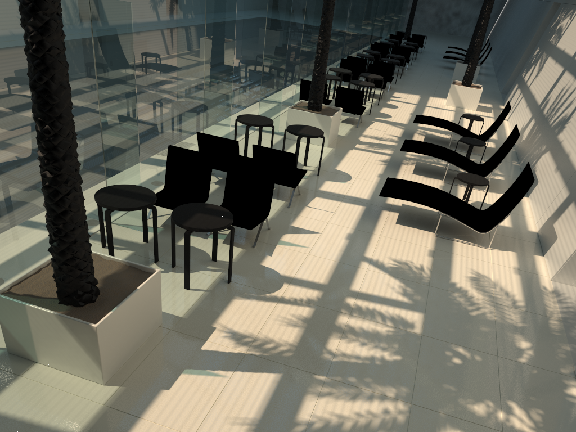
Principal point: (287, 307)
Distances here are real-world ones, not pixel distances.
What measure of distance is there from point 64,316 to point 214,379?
1.37 m

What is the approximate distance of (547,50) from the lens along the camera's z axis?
14599 mm

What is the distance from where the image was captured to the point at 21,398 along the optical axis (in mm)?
4028

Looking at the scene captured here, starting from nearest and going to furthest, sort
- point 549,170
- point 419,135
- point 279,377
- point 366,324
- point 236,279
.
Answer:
point 279,377 < point 366,324 < point 236,279 < point 549,170 < point 419,135

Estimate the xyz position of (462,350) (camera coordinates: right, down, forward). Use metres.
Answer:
(1.88, 0.46, 5.30)

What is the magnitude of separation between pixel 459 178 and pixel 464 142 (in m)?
2.63

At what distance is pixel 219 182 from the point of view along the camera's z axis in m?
8.35

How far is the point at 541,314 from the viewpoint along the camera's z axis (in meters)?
6.10

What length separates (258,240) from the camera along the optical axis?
6.80 m

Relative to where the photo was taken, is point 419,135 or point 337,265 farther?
point 419,135

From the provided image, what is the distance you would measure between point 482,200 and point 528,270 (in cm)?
216

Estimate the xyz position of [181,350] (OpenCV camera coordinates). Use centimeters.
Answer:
(-103, 42, 474)

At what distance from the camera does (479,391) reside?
478cm

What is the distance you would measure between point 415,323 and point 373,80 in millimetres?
11805

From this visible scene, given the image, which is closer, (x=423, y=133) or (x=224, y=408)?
(x=224, y=408)

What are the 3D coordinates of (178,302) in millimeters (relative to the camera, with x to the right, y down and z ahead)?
(-1200, -48, 5380)

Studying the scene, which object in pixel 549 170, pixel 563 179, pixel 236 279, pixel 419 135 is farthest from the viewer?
pixel 419 135

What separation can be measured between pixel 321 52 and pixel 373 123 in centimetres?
331

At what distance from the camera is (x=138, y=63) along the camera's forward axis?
6.31 m

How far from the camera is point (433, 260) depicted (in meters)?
6.94

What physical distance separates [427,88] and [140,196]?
53.0 ft

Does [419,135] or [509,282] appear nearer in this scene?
[509,282]

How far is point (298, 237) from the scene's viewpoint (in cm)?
704
